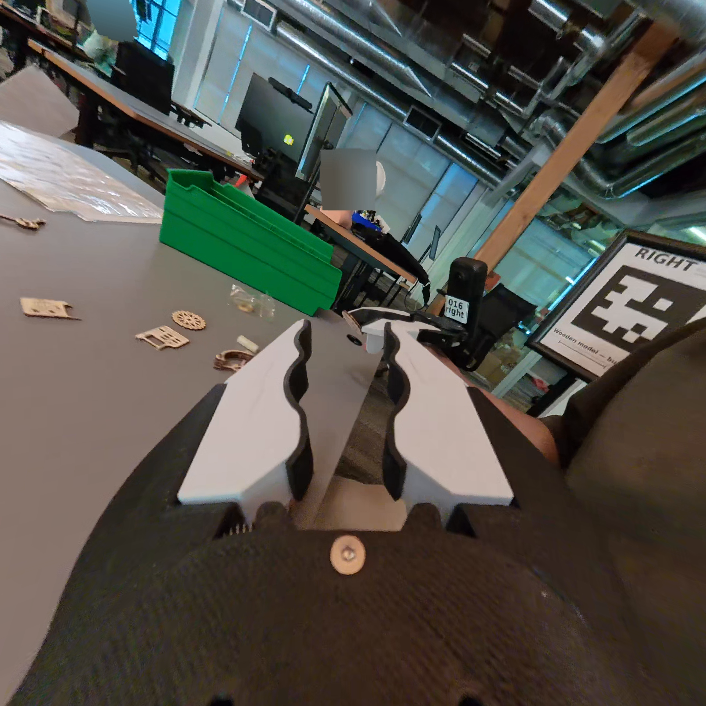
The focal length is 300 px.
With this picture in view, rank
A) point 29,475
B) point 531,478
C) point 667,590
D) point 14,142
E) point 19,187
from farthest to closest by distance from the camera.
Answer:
point 14,142 → point 19,187 → point 667,590 → point 29,475 → point 531,478

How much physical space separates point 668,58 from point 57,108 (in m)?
4.092

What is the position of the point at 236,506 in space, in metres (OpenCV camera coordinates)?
(-0.024, 0.032, 0.062)

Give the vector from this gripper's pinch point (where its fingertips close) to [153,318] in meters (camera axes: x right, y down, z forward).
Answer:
(-0.204, -0.021, 0.151)

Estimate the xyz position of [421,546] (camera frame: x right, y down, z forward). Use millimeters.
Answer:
(12, 34, 51)

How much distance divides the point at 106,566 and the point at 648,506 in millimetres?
332

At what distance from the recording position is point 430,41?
3.579 m

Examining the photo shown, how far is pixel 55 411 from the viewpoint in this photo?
18.3 cm

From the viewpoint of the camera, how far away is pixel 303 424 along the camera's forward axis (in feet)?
0.263

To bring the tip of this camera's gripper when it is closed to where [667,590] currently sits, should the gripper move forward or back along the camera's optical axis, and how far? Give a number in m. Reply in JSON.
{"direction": "forward", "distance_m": 0.044}

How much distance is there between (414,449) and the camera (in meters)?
0.073

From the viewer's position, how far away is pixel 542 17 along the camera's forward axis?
200.1 cm

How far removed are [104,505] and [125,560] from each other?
14.9 cm

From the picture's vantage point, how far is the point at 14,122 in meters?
1.765

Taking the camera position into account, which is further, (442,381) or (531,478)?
(442,381)

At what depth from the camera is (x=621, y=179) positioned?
294.4 centimetres

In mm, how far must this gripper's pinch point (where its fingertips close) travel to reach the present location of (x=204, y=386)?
181

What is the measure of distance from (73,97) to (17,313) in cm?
347.5

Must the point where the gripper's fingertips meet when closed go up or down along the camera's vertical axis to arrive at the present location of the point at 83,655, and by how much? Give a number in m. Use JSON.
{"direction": "down", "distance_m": 0.057}

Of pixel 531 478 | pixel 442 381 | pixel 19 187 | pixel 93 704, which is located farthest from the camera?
pixel 19 187

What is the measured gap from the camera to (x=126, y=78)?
259.8 centimetres

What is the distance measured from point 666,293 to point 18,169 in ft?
3.503

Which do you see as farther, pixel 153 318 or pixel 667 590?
pixel 153 318

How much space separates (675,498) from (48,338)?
0.477 metres

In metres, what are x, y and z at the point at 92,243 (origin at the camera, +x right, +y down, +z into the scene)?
(-0.309, -0.129, 0.351)

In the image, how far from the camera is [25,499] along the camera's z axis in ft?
0.473

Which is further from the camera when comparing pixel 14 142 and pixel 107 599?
pixel 14 142
